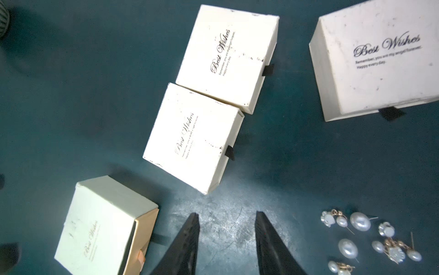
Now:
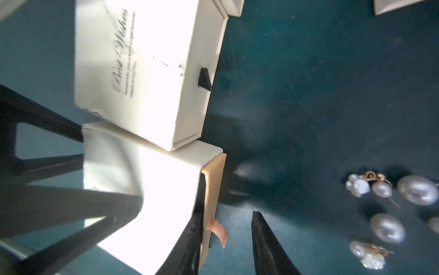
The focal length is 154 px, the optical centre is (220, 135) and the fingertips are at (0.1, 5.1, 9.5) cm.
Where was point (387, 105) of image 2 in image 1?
[338, 168]
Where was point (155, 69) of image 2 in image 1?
[204, 147]
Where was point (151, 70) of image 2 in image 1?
[201, 146]
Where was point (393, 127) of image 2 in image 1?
[343, 181]
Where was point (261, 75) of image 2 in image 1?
[266, 145]
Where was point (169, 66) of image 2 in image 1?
[214, 147]
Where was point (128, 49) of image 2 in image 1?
[190, 133]
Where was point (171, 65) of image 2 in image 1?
[215, 146]
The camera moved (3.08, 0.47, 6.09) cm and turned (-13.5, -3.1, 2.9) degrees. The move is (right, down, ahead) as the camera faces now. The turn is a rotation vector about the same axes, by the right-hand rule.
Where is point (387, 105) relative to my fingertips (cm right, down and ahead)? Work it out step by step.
Same point in image 1: (338, 168)
Lens distortion: small
With the camera's turn undone = (338, 168) rotated by (13.5, 3.1, -2.9) degrees = (350, 126)
Shift in x = 350 − 387 = -37 px
Pixels from centre = 350 − 220 = 130 px
Depth = (focal length × move right − pixels from centre × move ahead) ÷ shift = (154 × 3.08 − 130 × 6.09) ÷ (-37) = (474.32 − 791.7) ÷ (-37) = -317.38 ÷ (-37) = 8.6 cm
Right of the camera = (x − centre x) × depth ÷ focal length = (387 − 220) × 8.6 ÷ 154 = 9.3 cm
Down from the camera = (y − centre y) × depth ÷ focal length = (105 − 135) × 8.6 ÷ 154 = -1.7 cm
From the fingertips = (right, down, depth) − fingertips = (9.3, -1.7, 8.6) − (0.1, 5.1, 9.5) = (9.2, -6.8, -0.9) cm
Is that point where the fingertips would close? no
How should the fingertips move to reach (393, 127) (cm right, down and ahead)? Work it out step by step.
Same point in image 1: (343, 181)
Lens distortion: small
With the camera's turn undone = (343, 181) rotated by (13.5, 3.1, -2.9) degrees = (354, 138)
Shift in x = 354 − 393 = -39 px
Pixels from centre = 354 − 220 = 134 px
Depth = (focal length × move right − pixels from centre × move ahead) ÷ shift = (154 × 3.08 − 134 × 6.09) ÷ (-39) = (474.32 − 816.06) ÷ (-39) = -341.74 ÷ (-39) = 8.8 cm
Right of the camera = (x − centre x) × depth ÷ focal length = (393 − 220) × 8.8 ÷ 154 = 9.9 cm
Down from the camera = (y − centre y) × depth ÷ focal length = (127 − 135) × 8.8 ÷ 154 = -0.5 cm
From the fingertips = (right, down, depth) − fingertips = (9.9, -0.5, 8.8) − (0.1, 5.1, 9.5) = (9.8, -5.6, -0.7) cm
Is that point where the fingertips would close? no
